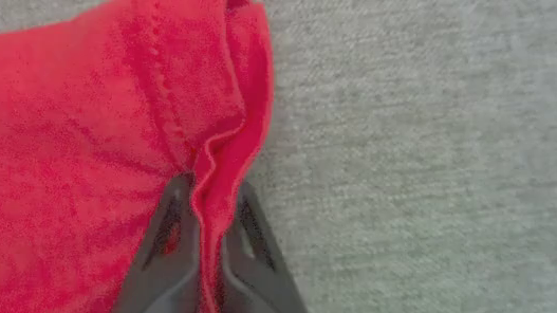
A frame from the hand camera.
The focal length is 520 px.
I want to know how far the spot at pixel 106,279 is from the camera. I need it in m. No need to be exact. I'd say 0.09m.
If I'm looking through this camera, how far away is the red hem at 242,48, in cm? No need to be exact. The camera is 9cm from the red hem at 242,48.
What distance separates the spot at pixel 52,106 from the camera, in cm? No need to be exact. That's 9cm.
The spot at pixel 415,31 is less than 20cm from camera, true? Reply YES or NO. YES
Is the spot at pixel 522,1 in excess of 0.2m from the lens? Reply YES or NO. NO
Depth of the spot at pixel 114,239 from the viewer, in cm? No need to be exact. The depth is 9cm.
